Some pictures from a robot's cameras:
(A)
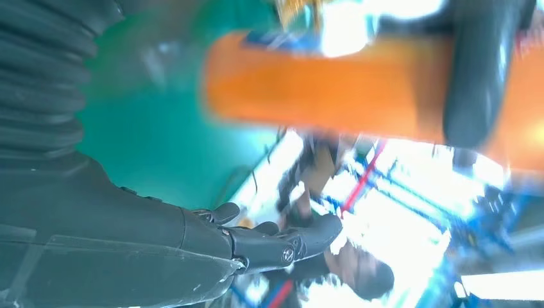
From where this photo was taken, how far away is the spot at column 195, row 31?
Approximately 41.7 centimetres
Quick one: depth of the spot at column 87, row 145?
Approximately 38.1 centimetres
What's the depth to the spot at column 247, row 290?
Approximately 92.4 centimetres
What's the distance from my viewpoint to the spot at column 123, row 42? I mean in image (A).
Approximately 34.6 centimetres
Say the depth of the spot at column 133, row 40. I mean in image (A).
Approximately 35.4 centimetres
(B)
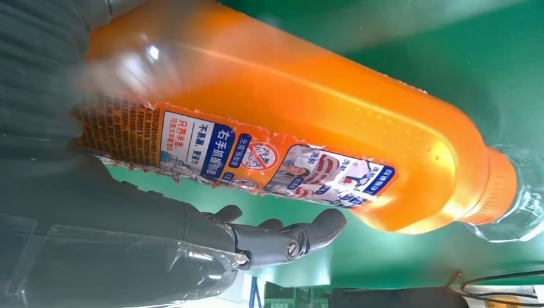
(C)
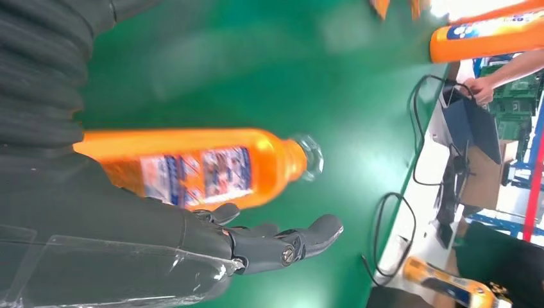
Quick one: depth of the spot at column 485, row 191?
Approximately 87.3 centimetres
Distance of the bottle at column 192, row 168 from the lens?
Approximately 22.4 centimetres
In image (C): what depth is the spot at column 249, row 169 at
Approximately 26.3 centimetres
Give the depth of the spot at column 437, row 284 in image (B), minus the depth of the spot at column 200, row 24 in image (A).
9.4 centimetres
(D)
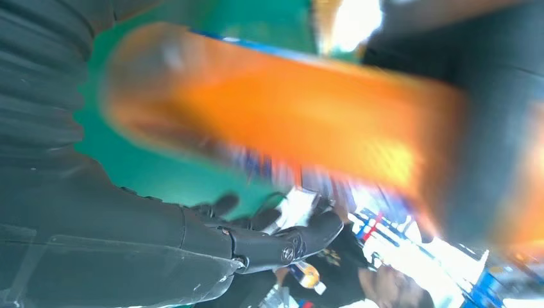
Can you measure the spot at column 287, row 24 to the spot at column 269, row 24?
Approximately 3.7 centimetres
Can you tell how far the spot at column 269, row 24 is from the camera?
Approximately 40.3 centimetres
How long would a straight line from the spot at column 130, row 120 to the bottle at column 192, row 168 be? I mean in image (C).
Approximately 9.5 centimetres
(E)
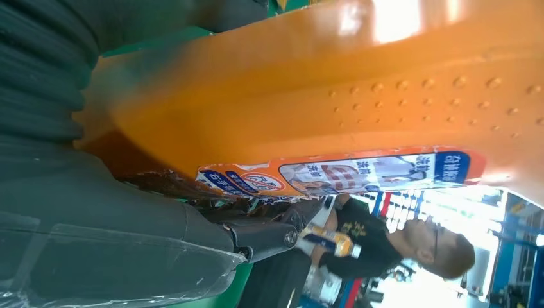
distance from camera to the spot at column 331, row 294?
Approximately 88.0 centimetres
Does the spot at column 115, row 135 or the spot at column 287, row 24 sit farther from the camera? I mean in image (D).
The spot at column 287, row 24
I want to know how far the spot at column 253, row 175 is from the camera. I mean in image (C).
Approximately 26.7 centimetres
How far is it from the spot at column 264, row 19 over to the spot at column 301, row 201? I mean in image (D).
Approximately 57.0 centimetres
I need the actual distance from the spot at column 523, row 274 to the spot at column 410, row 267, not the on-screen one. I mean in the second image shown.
Approximately 15.2 centimetres
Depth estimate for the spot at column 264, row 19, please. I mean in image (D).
Approximately 39.3 centimetres
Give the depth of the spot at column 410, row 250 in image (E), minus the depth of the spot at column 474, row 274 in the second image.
64.3 centimetres
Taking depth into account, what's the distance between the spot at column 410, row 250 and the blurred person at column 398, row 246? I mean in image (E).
Approximately 4.7 centimetres
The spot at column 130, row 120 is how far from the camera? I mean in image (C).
Approximately 26.6 centimetres
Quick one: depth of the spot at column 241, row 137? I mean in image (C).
Approximately 26.8 centimetres
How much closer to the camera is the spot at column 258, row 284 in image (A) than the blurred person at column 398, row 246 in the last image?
17.5 centimetres
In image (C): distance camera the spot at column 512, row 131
Approximately 220.8 centimetres
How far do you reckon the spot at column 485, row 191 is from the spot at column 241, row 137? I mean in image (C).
Approximately 94.4 centimetres
